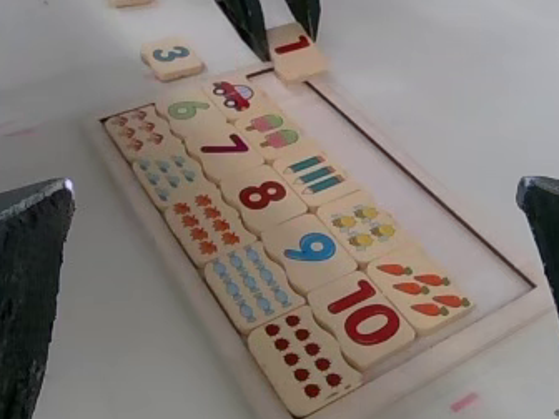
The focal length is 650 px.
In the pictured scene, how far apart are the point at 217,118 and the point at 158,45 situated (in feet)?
0.273

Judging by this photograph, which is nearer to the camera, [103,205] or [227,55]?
[103,205]

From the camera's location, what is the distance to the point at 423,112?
1.115 feet

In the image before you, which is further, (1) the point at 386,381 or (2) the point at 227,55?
(2) the point at 227,55

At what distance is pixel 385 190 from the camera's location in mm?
293

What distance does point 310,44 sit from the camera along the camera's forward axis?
1.228 feet

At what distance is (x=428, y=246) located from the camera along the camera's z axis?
0.271 metres

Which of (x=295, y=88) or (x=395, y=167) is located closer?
(x=395, y=167)

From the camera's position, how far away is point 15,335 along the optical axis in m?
0.076

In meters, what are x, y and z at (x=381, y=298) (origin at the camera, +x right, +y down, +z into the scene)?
(0.038, 0.033, 0.248)

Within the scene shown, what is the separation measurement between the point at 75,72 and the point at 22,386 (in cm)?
30.6

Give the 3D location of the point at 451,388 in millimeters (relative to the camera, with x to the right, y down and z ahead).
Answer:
(57, 60, 227)

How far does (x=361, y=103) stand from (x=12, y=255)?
0.282 m

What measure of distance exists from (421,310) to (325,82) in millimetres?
154

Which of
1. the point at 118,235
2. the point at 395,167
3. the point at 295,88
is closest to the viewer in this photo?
the point at 118,235

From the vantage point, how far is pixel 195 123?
0.319m

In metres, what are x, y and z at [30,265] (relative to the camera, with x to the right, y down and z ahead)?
(-0.032, 0.007, 0.083)

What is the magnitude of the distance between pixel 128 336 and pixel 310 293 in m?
0.068

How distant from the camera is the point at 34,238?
84 mm

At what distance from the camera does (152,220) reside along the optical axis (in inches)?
10.68

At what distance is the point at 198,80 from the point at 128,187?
0.302 feet

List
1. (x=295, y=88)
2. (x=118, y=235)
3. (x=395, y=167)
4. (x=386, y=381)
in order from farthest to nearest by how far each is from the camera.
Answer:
(x=295, y=88) > (x=395, y=167) > (x=118, y=235) > (x=386, y=381)

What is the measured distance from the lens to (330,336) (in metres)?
0.234
